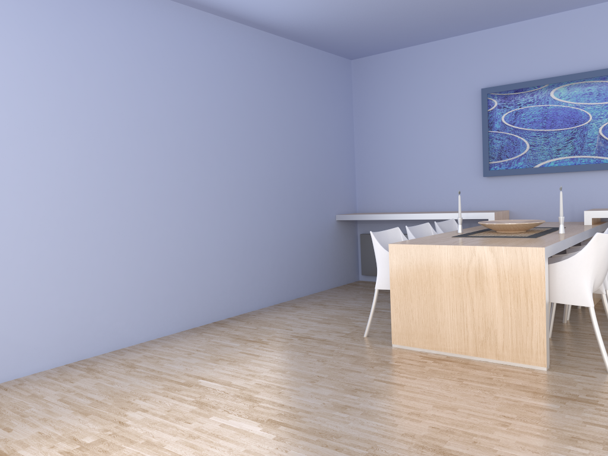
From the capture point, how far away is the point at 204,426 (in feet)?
8.20

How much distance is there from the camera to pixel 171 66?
4264 millimetres

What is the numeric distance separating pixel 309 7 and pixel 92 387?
3.44 metres

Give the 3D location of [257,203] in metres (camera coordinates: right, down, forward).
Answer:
(-0.44, -0.23, 5.08)

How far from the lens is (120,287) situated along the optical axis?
390 cm

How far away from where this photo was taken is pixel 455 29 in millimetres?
5364

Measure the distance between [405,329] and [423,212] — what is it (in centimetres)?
232

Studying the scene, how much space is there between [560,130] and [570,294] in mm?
2456

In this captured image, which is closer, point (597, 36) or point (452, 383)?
point (452, 383)

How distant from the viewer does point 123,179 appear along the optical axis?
3.92 meters

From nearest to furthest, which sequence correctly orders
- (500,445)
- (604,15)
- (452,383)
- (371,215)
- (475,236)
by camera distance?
(500,445) < (452,383) < (475,236) < (604,15) < (371,215)

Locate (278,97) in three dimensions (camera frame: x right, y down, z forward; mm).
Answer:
(-261, -1321, 5312)

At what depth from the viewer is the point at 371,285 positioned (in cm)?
617

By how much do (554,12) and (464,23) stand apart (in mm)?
812

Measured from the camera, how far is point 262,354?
362cm

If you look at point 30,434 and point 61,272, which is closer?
point 30,434

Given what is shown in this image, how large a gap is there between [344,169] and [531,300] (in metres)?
3.49

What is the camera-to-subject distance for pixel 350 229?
6.39 meters

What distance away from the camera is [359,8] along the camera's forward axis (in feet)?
15.2

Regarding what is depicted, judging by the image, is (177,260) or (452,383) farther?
(177,260)

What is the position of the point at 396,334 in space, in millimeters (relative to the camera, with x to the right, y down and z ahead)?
(637, 735, 3630)

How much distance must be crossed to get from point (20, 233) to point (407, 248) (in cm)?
250

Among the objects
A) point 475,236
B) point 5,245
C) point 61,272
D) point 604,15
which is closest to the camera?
point 5,245
